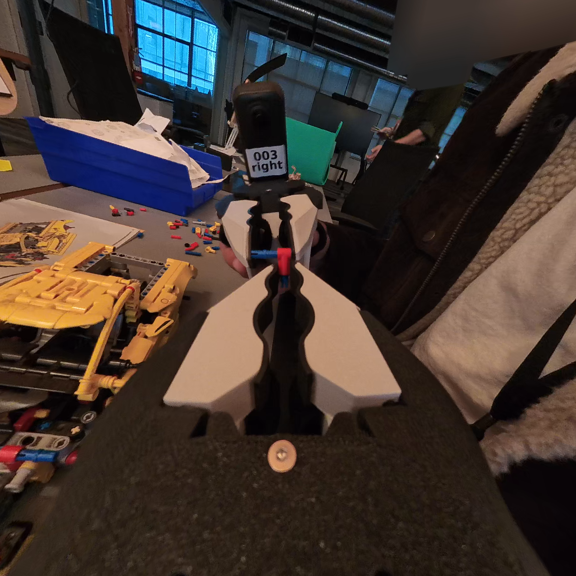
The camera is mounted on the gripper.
The camera sees the instruction booklet near (x=46, y=230) at a depth of 13.1 in.
The estimated depth of the point at (x=181, y=130) from the camera is 186.7 in.
Between the part-built yellow Lego car near (x=78, y=296) and the small red connector near (x=284, y=257), the one lying at greater depth is the part-built yellow Lego car.
Measured from the camera, the closer of the point at (x=275, y=265) and the point at (x=186, y=156) is the point at (x=275, y=265).
Out of the point at (x=418, y=269) and the point at (x=69, y=354), closest to the camera is the point at (x=69, y=354).
The segment joining the instruction booklet near (x=46, y=230) and the part-built yellow Lego car near (x=78, y=296) has a length of 10.2 in.
The point at (x=91, y=379) has a depth from the camera of 5.8 in.
